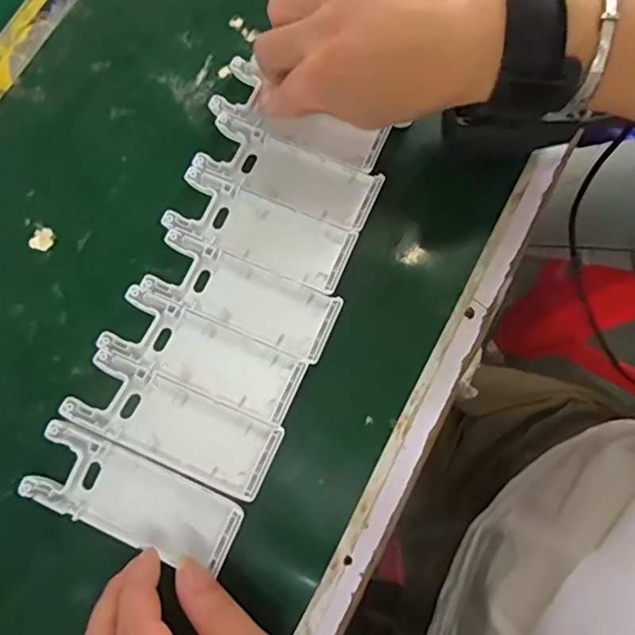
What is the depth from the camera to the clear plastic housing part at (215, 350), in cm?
30.3
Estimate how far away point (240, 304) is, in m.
0.310
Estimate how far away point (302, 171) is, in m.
0.327
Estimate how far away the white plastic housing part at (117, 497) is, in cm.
27.7
